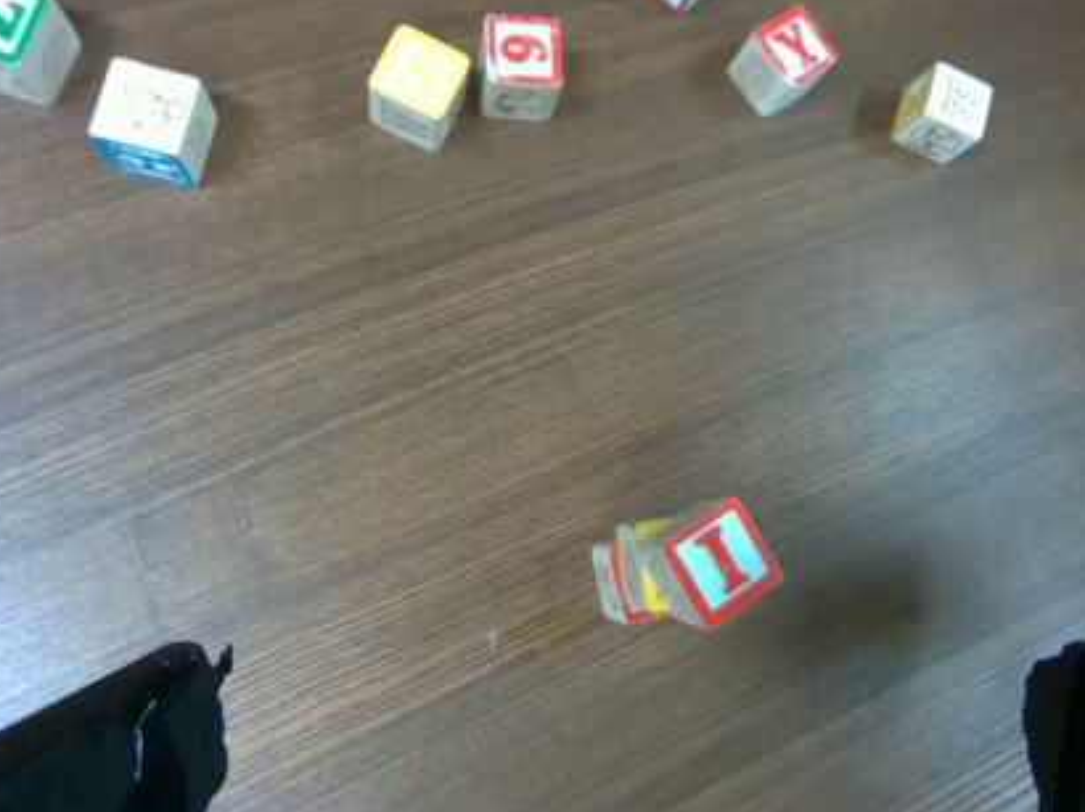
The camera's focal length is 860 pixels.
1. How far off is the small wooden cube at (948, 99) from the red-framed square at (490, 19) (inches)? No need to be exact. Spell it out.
eight inches
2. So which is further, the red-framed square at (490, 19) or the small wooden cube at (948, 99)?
the small wooden cube
